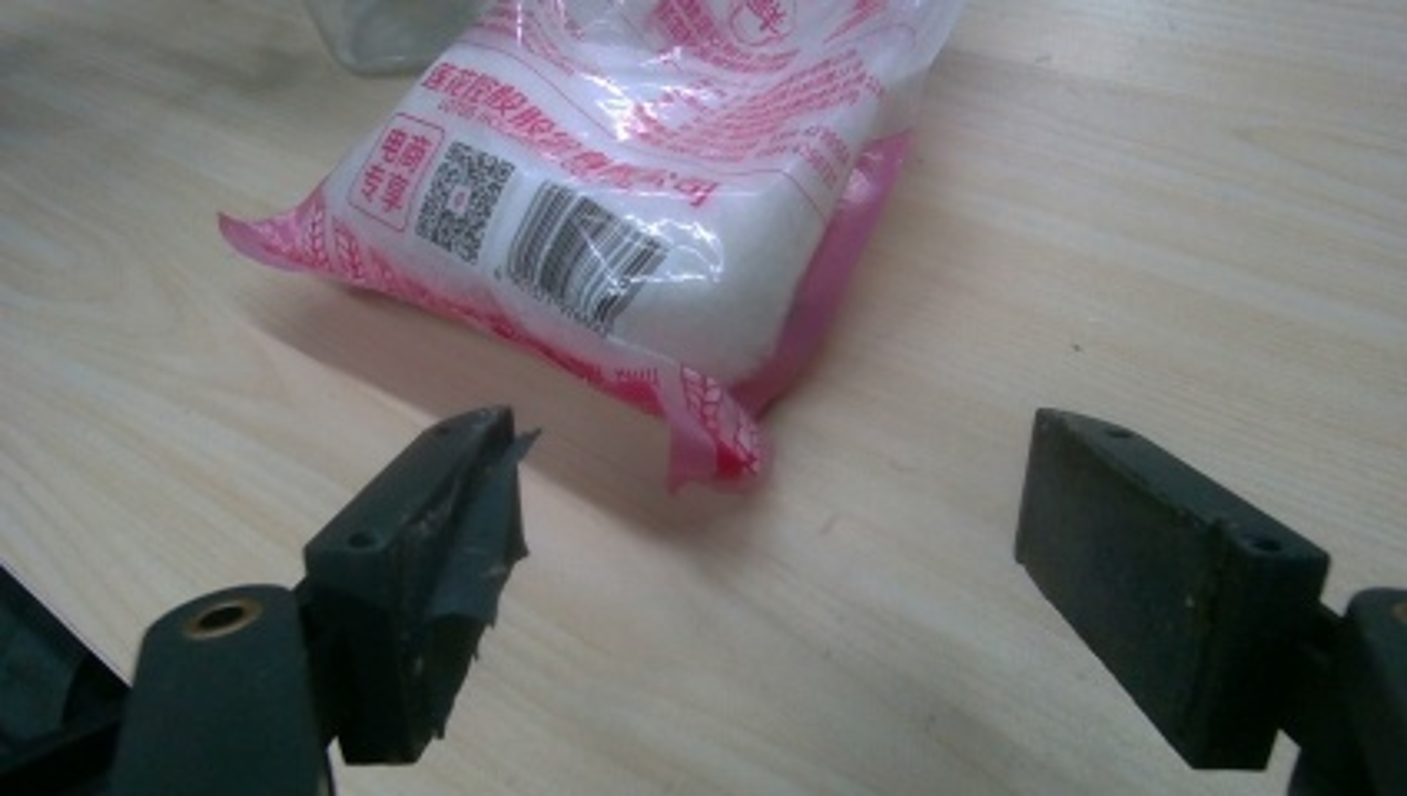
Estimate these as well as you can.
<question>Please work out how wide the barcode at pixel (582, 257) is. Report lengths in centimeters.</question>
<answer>Looks like 1.9 cm.</answer>
